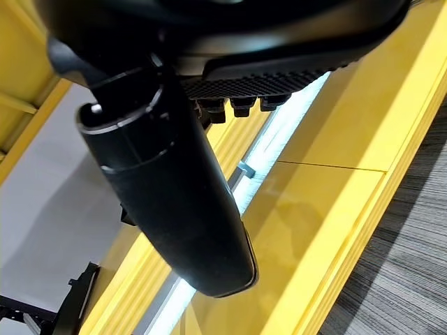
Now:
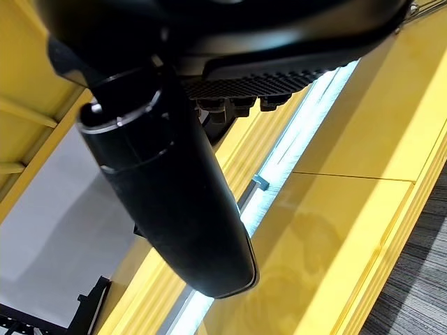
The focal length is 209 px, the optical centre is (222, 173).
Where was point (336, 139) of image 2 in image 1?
[319, 130]
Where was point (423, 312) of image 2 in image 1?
[390, 290]
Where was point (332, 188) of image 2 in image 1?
[313, 177]
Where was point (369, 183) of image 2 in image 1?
[346, 173]
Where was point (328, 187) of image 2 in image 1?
[309, 176]
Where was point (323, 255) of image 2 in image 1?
[301, 239]
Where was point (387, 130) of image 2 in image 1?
[365, 122]
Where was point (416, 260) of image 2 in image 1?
[386, 243]
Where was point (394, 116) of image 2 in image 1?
[373, 108]
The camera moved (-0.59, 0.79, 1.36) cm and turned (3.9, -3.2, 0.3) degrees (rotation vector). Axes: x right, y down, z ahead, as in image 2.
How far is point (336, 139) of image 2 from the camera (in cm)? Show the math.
In image 1: (319, 130)
Lens distortion: small
Without the rotation = (319, 130) rotated by (-3.9, 3.2, -0.3) degrees = (332, 143)
Shift in x = 332 - 336 = -4 px, too small to triangulate
Depth ≈ 67.5 cm
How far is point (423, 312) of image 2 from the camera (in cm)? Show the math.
In image 1: (390, 290)
Lens distortion: too large to triangulate
Depth ≈ 48.0 cm
